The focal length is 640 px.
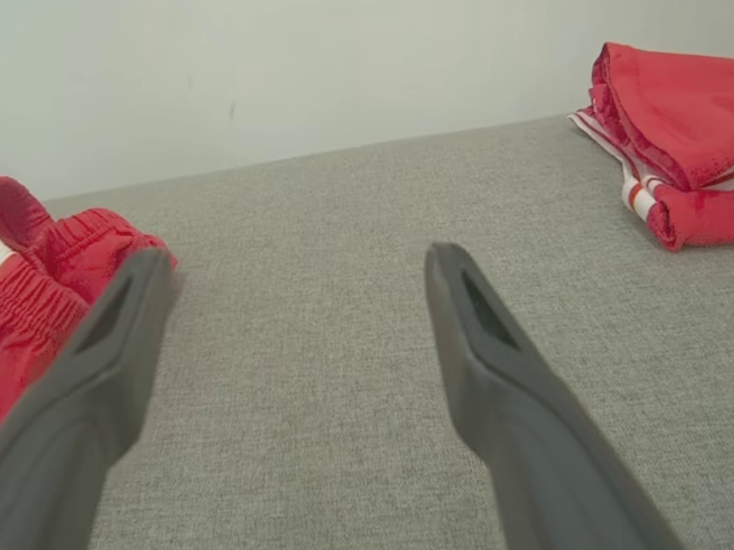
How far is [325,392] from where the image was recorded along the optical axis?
0.246 metres

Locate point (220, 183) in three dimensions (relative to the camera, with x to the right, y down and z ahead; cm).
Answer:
(-10.4, -6.6, 44.5)

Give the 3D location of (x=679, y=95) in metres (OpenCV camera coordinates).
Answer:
(0.172, -0.099, 0.357)

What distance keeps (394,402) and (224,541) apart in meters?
0.076

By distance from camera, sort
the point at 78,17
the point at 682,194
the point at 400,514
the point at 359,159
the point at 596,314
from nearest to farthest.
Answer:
the point at 400,514 < the point at 596,314 < the point at 682,194 < the point at 359,159 < the point at 78,17

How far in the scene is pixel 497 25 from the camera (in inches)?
22.99

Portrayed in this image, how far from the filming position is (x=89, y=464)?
7.7cm

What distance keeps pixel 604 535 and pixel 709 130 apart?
11.67 inches

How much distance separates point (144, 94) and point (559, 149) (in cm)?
40.6

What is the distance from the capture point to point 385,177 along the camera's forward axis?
401mm

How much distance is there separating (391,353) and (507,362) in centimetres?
17.4

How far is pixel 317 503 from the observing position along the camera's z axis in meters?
0.209

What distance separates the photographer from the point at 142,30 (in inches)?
22.67

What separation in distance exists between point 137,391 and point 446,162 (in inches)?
13.56

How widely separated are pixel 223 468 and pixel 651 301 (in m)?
0.181

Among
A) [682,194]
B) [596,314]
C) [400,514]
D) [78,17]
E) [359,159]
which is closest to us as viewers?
[400,514]

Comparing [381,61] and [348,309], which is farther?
[381,61]

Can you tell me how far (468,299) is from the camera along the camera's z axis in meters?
0.100

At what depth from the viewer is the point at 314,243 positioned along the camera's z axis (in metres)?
0.337

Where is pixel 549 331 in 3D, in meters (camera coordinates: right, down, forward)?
(0.073, 0.022, 0.260)

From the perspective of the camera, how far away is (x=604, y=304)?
27.0 centimetres

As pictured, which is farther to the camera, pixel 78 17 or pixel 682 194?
pixel 78 17

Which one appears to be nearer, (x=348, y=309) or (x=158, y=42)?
(x=348, y=309)
